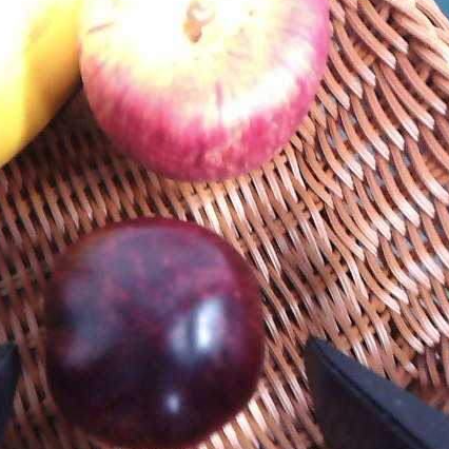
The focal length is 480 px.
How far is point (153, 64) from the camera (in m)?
0.12
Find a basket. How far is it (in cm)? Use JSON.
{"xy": [366, 238], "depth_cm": 16.1}
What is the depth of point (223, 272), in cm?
10.8
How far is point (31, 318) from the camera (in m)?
0.16
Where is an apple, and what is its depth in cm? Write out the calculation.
Position in the image: (202, 75)
Endpoints: (83, 82), (319, 82)
Size in pixels = 319 − 83 = 236 px
Actual size ≈ 6.1 cm
Distance = focal length × actual size / size in pixels = 480 × 6.1 / 236 = 12.4 cm
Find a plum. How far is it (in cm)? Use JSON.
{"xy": [153, 332], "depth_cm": 9.9}
